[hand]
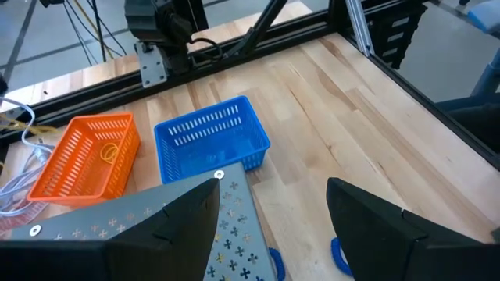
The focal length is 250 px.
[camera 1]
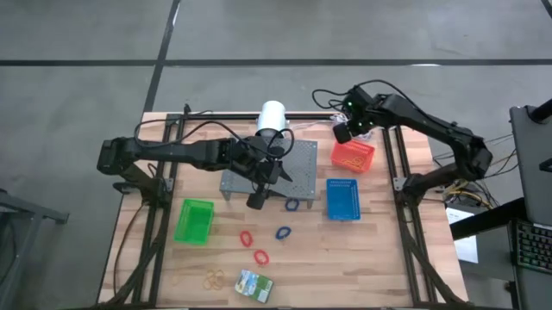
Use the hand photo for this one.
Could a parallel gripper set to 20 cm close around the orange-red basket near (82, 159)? Yes
